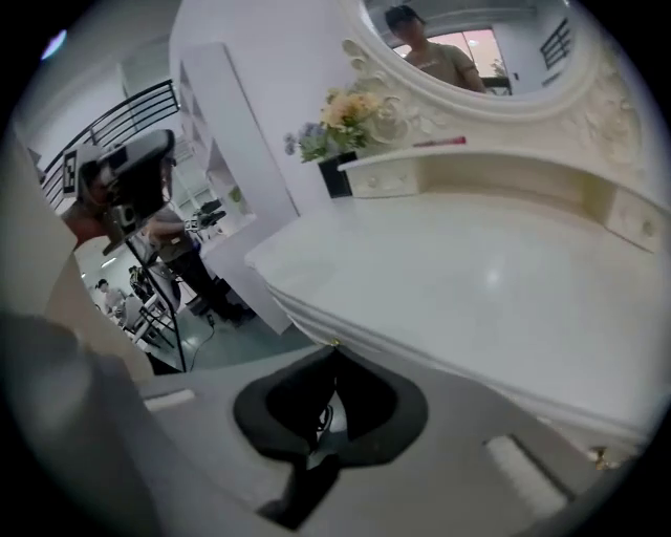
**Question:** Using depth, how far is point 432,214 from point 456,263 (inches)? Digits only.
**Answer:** 5

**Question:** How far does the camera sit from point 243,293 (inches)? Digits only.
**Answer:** 35

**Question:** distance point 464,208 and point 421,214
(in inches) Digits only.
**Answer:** 3

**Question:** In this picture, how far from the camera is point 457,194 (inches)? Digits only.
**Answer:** 10

